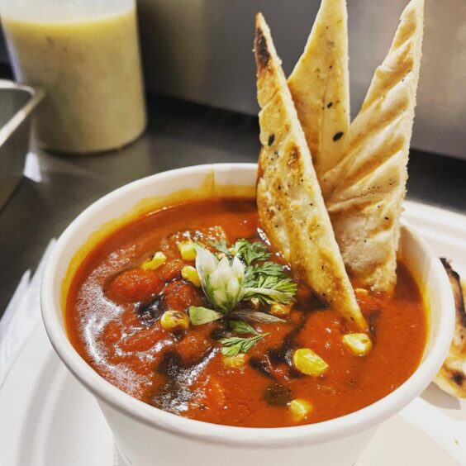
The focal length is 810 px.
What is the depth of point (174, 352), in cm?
22.4
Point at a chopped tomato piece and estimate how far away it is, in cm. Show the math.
Pixel: (136, 285)
Edges: (109, 287), (162, 282)
Size in pixels = √((162 − 109)² + (287 − 282)²) = 53 px
Actual size ≈ 1.6 cm
Depth = focal length × actual size ÷ size in pixels = 810 × 1.6 ÷ 53 = 24.5 cm
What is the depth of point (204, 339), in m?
0.225
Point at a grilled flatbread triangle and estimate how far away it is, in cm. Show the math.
Pixel: (294, 187)
Edges: (257, 16), (359, 326)
Size in pixels = √((359 − 257)² + (326 − 16)²) = 326 px
Actual size ≈ 10.0 cm
Depth = focal length × actual size ÷ size in pixels = 810 × 10.0 ÷ 326 = 24.8 cm
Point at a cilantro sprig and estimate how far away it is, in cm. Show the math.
Pixel: (239, 287)
Edges: (239, 240), (241, 353)
Size in pixels = √((241 − 239)² + (353 − 240)²) = 113 px
Actual size ≈ 3.3 cm
Depth = focal length × actual size ÷ size in pixels = 810 × 3.3 ÷ 113 = 23.7 cm
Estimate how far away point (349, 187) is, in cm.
25.5
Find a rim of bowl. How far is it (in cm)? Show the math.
Pixel: (229, 430)
Edges: (44, 321), (420, 391)
Size in pixels = √((420 − 44)² + (391 − 321)²) = 382 px
Actual size ≈ 9.3 cm
Depth = focal length × actual size ÷ size in pixels = 810 × 9.3 ÷ 382 = 19.7 cm
